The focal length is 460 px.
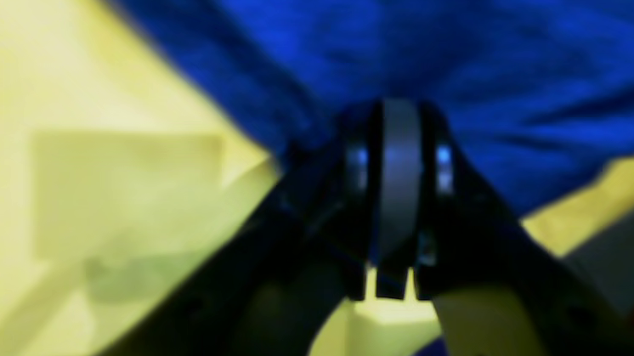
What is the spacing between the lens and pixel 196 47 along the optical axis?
0.414 ft

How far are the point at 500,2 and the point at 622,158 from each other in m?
0.085

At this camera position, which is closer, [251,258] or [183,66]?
[251,258]

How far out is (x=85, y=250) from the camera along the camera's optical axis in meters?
0.140

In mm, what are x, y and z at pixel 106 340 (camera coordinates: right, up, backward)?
(-61, -48, -150)

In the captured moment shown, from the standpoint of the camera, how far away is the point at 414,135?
9.3 cm

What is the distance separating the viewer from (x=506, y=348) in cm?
6.8

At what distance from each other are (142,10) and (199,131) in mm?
33

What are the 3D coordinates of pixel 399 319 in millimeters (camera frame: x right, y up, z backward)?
(31, -52, -171)

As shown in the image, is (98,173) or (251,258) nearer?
(251,258)

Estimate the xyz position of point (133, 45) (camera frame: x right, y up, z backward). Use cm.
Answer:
(-4.5, 3.4, -12.4)

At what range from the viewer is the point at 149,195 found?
13.8 centimetres

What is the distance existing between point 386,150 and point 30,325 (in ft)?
0.376

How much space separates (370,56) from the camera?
0.454 feet

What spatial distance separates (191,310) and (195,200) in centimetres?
7.9

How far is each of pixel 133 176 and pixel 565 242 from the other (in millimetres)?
159

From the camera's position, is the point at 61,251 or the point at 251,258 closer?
the point at 251,258

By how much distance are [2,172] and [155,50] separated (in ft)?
0.157

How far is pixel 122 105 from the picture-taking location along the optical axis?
0.129 m

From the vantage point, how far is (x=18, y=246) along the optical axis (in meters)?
0.135

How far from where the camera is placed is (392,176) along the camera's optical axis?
92 mm
